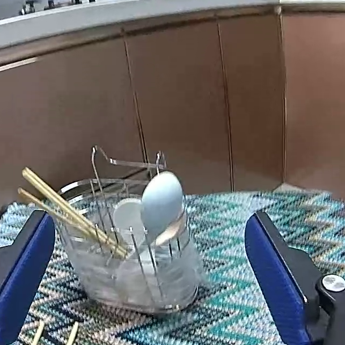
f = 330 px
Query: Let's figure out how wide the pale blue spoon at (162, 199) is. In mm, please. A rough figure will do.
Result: ~43mm
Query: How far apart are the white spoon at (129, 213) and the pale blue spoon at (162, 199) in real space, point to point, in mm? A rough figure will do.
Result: ~60mm
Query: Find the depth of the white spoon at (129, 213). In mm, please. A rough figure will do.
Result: ~313mm
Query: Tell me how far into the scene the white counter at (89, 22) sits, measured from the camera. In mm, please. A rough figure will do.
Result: ~607mm
